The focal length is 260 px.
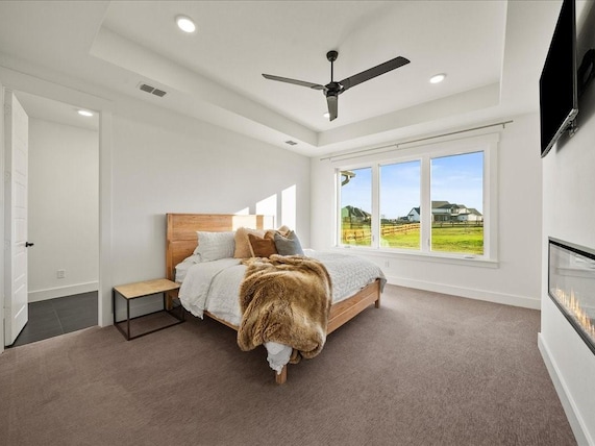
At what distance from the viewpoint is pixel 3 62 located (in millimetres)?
2245

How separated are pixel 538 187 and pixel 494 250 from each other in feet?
3.12

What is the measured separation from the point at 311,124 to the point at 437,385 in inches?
158

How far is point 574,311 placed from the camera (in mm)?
1481

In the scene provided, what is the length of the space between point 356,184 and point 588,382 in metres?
4.28

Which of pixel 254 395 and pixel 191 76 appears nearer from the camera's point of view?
pixel 254 395

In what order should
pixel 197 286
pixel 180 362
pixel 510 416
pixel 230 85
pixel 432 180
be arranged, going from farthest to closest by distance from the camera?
pixel 432 180 → pixel 230 85 → pixel 197 286 → pixel 180 362 → pixel 510 416

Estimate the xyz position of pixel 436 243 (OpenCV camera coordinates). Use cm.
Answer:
(224, 33, 431)

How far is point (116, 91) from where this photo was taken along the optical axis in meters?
2.89

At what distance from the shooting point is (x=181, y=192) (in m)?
3.52

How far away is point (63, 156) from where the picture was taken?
3.71m

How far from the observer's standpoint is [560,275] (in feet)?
5.77

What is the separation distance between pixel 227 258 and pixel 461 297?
11.1ft

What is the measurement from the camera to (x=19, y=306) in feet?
8.33

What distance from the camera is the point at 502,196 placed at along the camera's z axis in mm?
3649

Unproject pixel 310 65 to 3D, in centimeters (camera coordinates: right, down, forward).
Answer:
(13, -168, 282)

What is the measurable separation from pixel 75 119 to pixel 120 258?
2.11 m

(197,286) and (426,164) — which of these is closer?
(197,286)

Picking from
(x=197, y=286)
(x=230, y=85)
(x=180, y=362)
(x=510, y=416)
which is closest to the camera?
(x=510, y=416)

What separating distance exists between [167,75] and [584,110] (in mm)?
3311

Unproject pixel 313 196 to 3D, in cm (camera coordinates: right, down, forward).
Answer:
(34, -58, 577)

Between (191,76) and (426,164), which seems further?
(426,164)

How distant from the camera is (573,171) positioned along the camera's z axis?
1.56 metres
